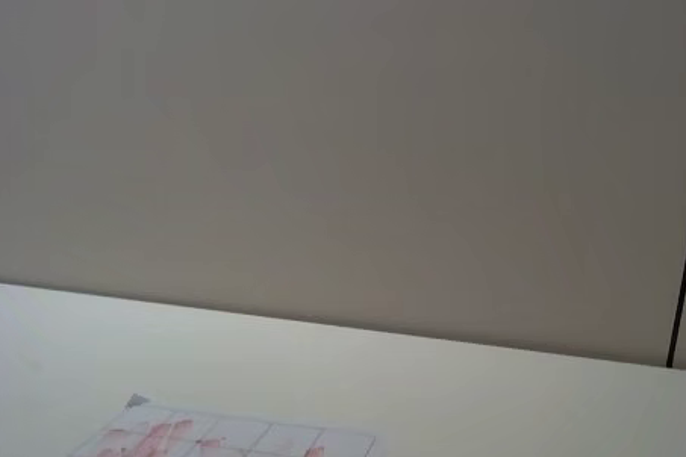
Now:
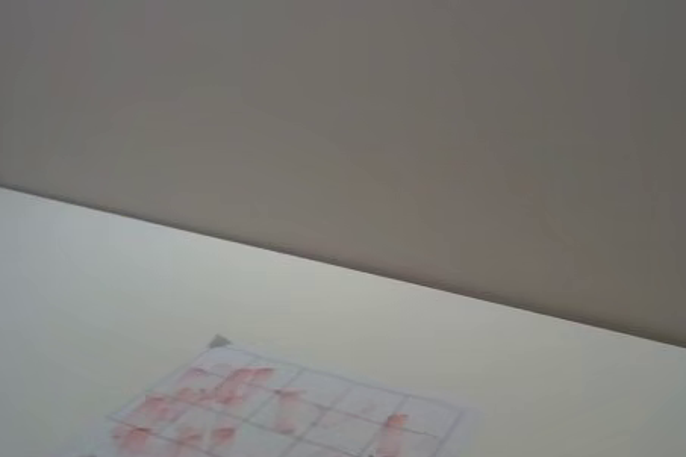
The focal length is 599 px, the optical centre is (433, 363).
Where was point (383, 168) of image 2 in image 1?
[279, 220]
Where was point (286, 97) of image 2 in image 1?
[179, 161]
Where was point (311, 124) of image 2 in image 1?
[205, 185]
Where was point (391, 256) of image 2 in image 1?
[297, 300]
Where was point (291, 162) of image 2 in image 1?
[190, 221]
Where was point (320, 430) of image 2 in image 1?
out of view
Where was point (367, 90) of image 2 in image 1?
[255, 150]
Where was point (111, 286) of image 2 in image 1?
[18, 359]
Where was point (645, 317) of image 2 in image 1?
[532, 331]
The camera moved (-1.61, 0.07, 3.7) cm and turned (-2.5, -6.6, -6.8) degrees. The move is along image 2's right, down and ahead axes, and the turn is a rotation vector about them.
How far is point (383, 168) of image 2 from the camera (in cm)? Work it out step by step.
Same point in image 1: (279, 220)
Lens distortion: small
Without the rotation = (279, 220) rotated by (2.5, 6.6, 6.8) degrees = (368, 182)
Shift in x = 368 - 383 = -15 px
Pixels from centre = 368 - 433 = -65 px
Depth = (focal length × move right - pixels from centre × move ahead) / shift = (599 × (-1.61) - (-65) × 3.7) / (-15) = (-964.39 - (-240.5)) / (-15) = -723.89 / (-15) = 48.3 cm
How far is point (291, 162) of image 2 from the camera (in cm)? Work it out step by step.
Same point in image 1: (190, 221)
Lens distortion: small
Without the rotation = (190, 221) rotated by (2.5, 6.6, 6.8) degrees = (284, 176)
Shift in y = 176 - 162 = 14 px
Pixels from centre = 176 - 363 = -187 px
Depth = (focal length × move down - pixels from centre × move ahead) / shift = (599 × 0.07 - (-187) × 3.7) / 14 = (41.93 - (-691.9)) / 14 = 733.83 / 14 = 52.4 cm
